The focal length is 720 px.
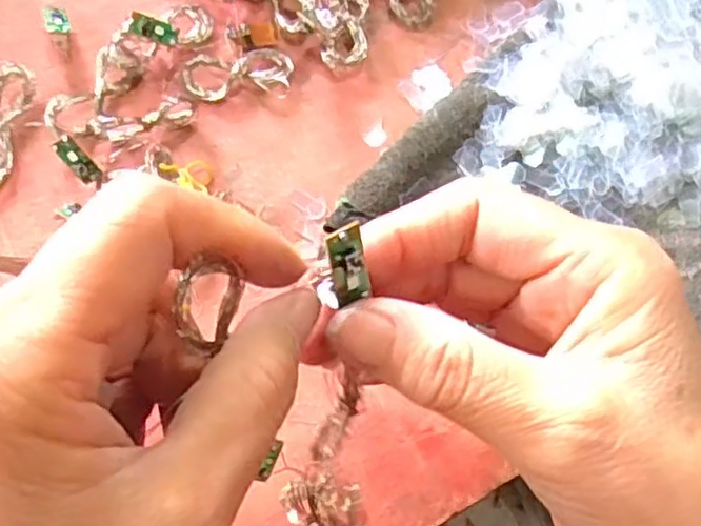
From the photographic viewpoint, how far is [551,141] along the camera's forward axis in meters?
0.314

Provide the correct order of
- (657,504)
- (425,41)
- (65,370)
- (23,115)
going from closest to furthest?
(65,370) → (657,504) → (23,115) → (425,41)

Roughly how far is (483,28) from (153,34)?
153 millimetres

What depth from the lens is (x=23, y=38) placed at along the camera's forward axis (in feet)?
1.076

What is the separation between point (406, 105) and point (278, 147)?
0.062 meters

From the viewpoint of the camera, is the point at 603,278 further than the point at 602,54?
No

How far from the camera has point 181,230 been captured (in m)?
0.138

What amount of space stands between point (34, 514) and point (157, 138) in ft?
0.729

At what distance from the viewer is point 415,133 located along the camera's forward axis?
1.011ft

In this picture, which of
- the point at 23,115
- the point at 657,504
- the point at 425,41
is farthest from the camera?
the point at 425,41

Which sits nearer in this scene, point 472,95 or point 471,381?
point 471,381

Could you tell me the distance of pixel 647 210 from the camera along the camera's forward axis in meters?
0.307

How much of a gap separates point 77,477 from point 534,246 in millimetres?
112

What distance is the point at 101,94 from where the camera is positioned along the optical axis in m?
0.316

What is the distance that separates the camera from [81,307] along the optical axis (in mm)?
122

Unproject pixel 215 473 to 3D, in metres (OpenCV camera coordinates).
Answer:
(-0.026, 0.040, 0.137)

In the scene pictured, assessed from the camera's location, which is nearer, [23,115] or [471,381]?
[471,381]

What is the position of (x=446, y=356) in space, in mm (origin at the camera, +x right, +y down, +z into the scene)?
(21, 21, 159)

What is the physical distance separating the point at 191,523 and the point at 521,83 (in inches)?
9.82

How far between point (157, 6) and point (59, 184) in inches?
3.88

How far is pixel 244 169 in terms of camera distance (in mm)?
313

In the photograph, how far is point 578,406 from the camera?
15.7 cm

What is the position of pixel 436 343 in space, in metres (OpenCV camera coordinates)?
(0.019, 0.018, 0.160)
